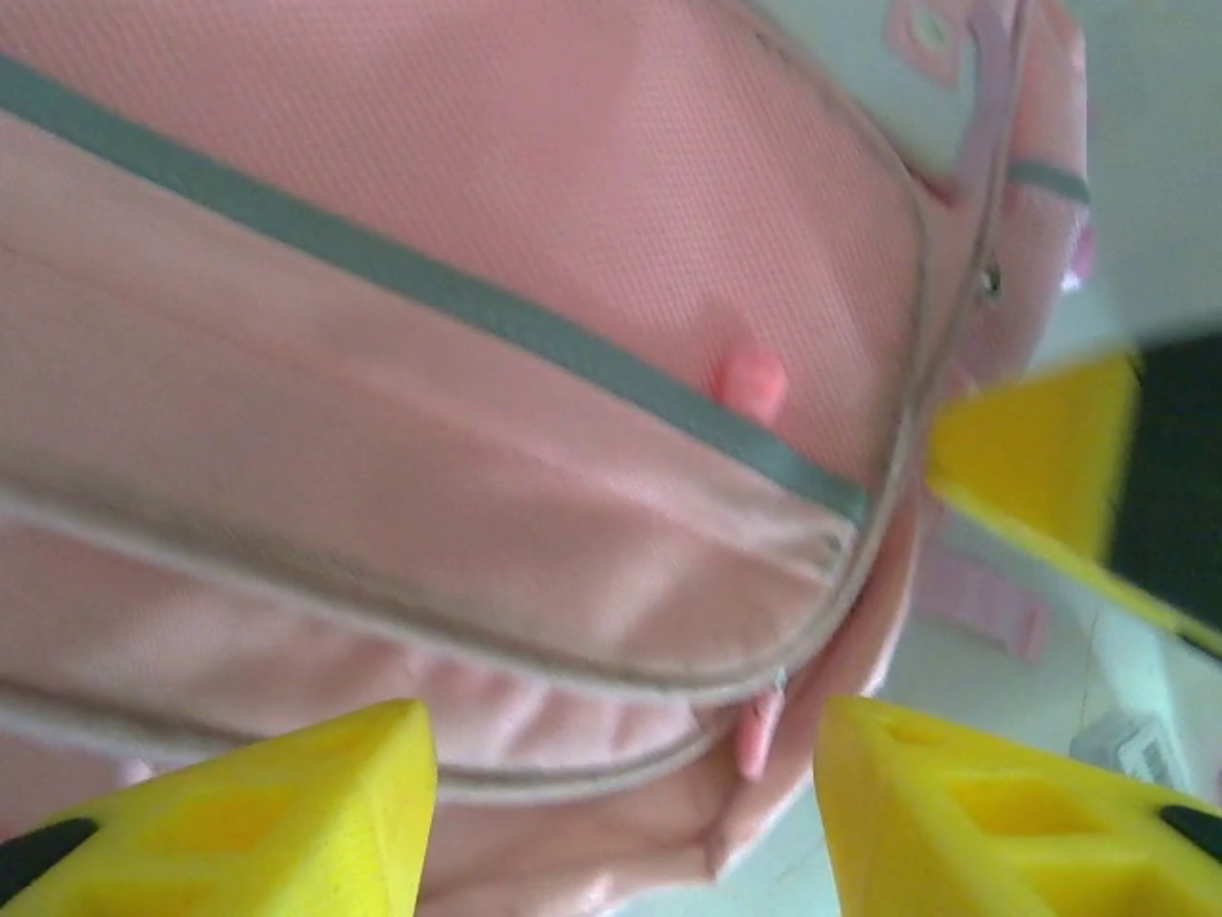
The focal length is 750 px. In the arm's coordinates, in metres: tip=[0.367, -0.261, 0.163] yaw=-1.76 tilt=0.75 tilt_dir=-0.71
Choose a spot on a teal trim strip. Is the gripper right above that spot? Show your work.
Teal trim strip: at (214, 186)
Spot straight below the gripper: (524, 698)
Error right in the picture ≈ -0.054 m
Error up in the picture ≈ 0.080 m
Picture right, in the arm's axes = (cos(yaw), sin(yaw)) = (cos(-1.76), sin(-1.76)) = (-0.188, -0.982)
Picture up, in the arm's axes = (-sin(yaw), cos(yaw)) = (0.982, -0.188)
Move = error right · picture right + error up · picture up = -0.054 · (-0.188, -0.982) + 0.080 · (0.982, -0.188) = (0.089, 0.038) m
Target = tip + move = (0.367, -0.261) + (0.089, 0.038) = (0.456, -0.223) m
Distance to move = √(0.089² + 0.038²) = 0.097 m
Lined up (within 0.02 m)? 0.097 ≥ 0.02, so no
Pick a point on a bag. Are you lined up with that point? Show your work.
Bag: at (482, 358)
Spot straight below the gripper: (524, 698)
Error right in the picture ≈ -0.011 m
Error up in the picture ≈ 0.058 m
Picture right, in the arm's axes = (cos(yaw), sin(yaw)) = (cos(-1.76), sin(-1.76)) = (-0.188, -0.982)
Picture up, in the arm's axes = (-sin(yaw), cos(yaw)) = (0.982, -0.188)
Move = error right · picture right + error up · picture up = -0.011 · (-0.188, -0.982) + 0.058 · (0.982, -0.188) = (0.059, 0.000) m
Target = tip + move = (0.367, -0.261) + (0.059, 0.000) = (0.426, -0.261) m
Distance to move = √(0.059² + 0.000²) = 0.059 m
Lined up (within 0.02 m)? 0.059 ≥ 0.02, so no
